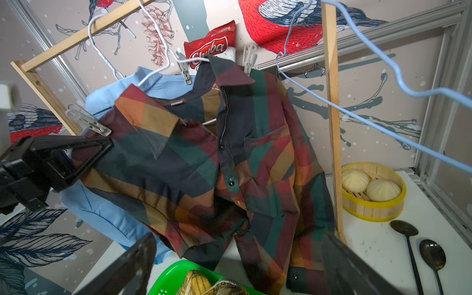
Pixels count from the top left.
where is the whitish clothespin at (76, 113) relative to the camera? answer as x, y, z in centimetres, using x right, y down, z forward.
=> (-21.9, -4.1, 22.5)
